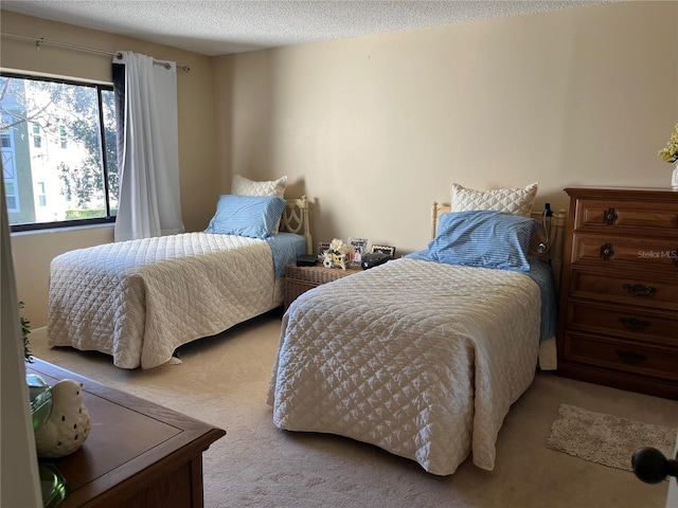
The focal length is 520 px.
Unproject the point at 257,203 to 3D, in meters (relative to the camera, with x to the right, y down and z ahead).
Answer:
(-0.65, -0.41, 4.22)

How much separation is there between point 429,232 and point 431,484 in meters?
2.13

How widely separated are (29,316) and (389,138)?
2.93m

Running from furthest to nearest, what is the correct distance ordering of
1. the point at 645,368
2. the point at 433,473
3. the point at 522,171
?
1. the point at 522,171
2. the point at 645,368
3. the point at 433,473

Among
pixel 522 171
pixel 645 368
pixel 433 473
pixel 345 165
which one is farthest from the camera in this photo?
pixel 345 165

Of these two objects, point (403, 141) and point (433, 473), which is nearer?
point (433, 473)

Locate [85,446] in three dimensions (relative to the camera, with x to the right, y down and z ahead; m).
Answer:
(-0.57, 0.43, 1.18)

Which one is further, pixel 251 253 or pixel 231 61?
pixel 231 61

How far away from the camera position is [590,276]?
291cm

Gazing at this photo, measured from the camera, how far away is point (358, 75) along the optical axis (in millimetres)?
4039

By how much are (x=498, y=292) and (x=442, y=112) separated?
165 centimetres

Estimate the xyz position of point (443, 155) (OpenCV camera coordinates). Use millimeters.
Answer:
(745, -707, 3734)

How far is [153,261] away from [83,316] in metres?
0.54

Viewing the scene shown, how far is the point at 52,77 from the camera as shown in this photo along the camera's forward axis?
3750mm

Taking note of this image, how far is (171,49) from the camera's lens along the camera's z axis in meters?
4.44

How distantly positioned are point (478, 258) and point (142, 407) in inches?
88.0

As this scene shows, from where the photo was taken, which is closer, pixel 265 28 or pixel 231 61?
pixel 265 28

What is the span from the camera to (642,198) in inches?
107

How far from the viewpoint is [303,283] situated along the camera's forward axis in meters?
3.91

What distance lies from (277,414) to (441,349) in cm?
85

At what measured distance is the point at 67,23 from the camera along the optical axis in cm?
371

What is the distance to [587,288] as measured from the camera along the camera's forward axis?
293cm

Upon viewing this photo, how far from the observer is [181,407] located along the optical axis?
266 centimetres
